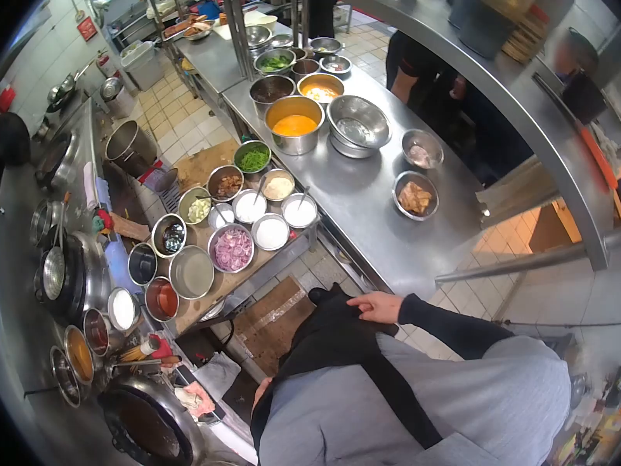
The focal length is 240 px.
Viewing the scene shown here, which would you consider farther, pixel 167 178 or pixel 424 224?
pixel 167 178

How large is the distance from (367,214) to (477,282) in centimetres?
145.4

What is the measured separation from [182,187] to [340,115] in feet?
4.905

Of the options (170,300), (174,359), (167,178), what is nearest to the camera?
(174,359)

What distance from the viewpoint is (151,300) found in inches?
28.55

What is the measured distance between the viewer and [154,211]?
157.1 cm

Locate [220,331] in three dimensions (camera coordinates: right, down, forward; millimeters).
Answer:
(-606, 649, 1410)

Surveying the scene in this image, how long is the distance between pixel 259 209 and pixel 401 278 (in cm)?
52.9

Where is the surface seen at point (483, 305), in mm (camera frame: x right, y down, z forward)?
(1355, 581, 1453)

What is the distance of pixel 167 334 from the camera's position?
0.746 meters

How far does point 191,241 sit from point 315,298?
83.9cm

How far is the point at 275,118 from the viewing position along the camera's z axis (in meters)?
0.812

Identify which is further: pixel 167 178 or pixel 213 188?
pixel 167 178

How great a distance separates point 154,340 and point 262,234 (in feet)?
1.914

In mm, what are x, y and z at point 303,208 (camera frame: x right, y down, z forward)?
(-23, -84, 829)

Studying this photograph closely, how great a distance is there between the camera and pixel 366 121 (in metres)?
0.792

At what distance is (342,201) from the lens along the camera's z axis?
78.5 centimetres

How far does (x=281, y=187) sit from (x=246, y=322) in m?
0.990

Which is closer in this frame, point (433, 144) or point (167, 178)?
point (433, 144)

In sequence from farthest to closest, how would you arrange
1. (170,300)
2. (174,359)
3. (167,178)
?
(167,178) → (170,300) → (174,359)

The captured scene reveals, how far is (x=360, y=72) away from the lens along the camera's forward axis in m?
1.138

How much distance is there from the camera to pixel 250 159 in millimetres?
878

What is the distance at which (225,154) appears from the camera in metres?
1.730
